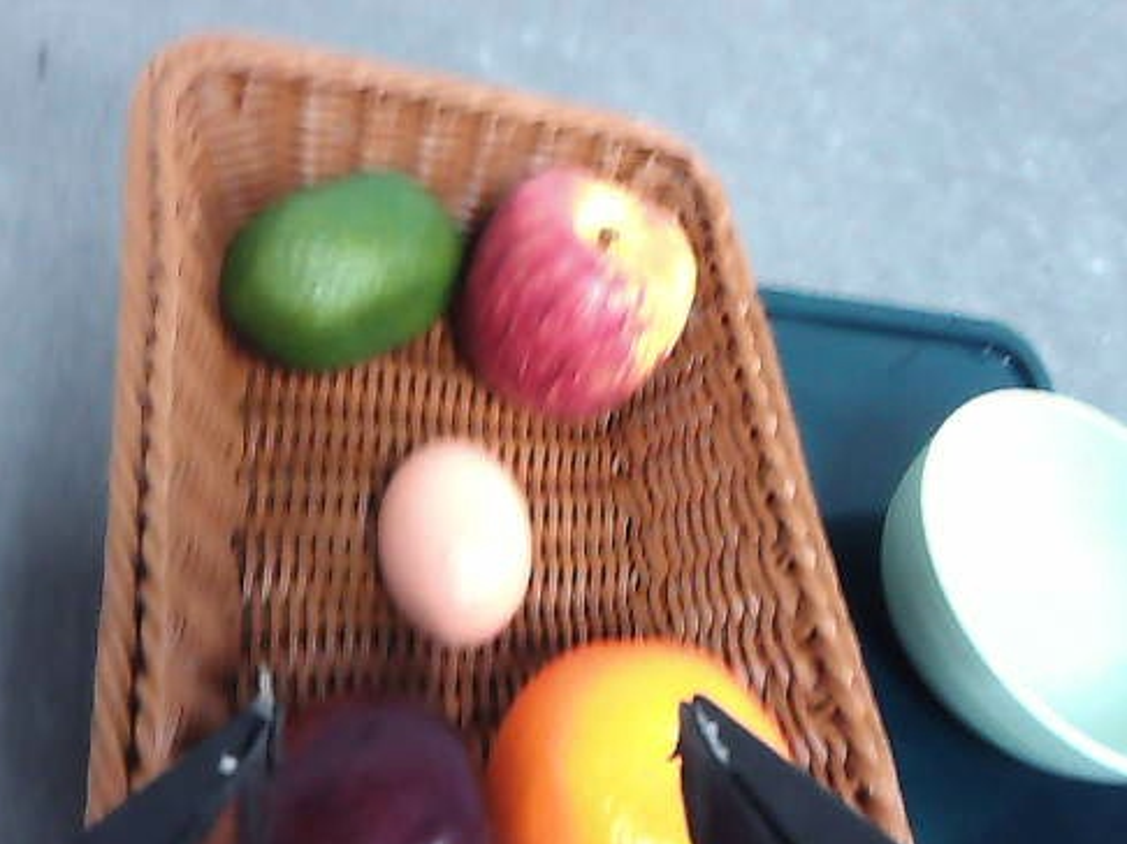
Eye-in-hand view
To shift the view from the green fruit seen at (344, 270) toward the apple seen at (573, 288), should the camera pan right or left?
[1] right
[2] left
1
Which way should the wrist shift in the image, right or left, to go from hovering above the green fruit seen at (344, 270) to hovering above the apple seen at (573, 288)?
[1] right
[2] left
1
